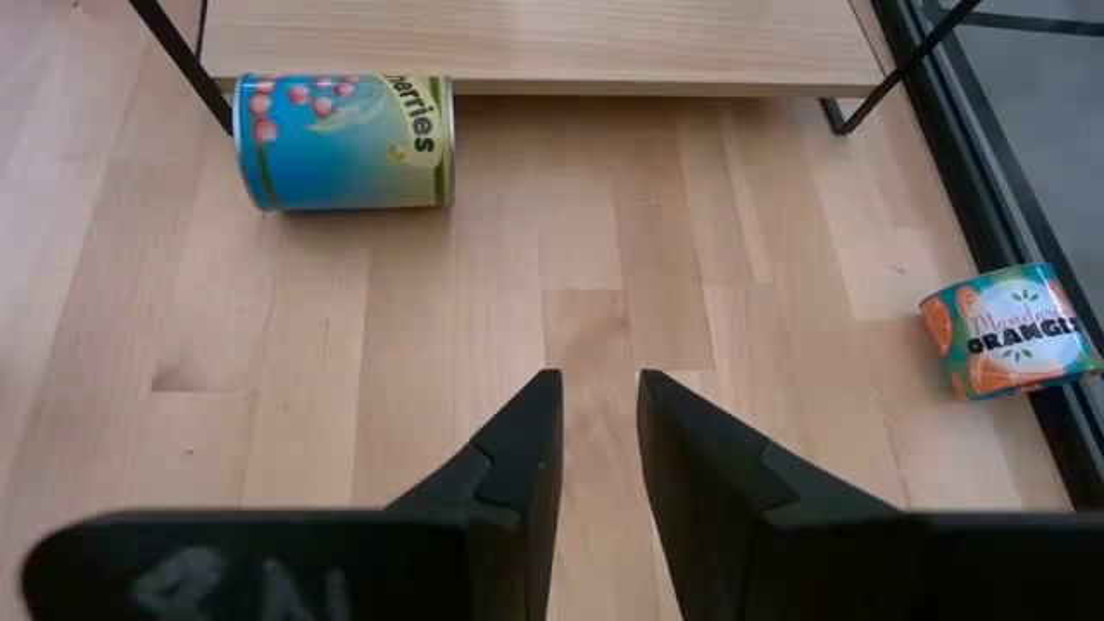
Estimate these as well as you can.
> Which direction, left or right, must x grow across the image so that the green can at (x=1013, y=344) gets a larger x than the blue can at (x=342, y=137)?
right
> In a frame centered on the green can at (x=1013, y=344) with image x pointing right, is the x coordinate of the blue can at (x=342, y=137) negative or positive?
negative
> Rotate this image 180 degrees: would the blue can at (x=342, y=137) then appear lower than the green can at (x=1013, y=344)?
yes
